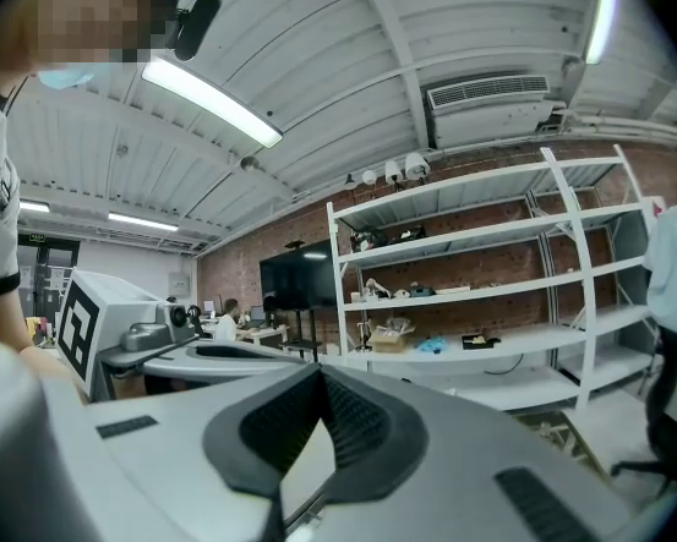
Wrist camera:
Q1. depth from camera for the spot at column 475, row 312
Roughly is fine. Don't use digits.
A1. One hundred fifty-eight centimetres.

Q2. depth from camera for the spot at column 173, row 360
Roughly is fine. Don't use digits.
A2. Eight centimetres.

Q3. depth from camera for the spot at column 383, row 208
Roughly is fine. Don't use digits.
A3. One hundred sixty-two centimetres.

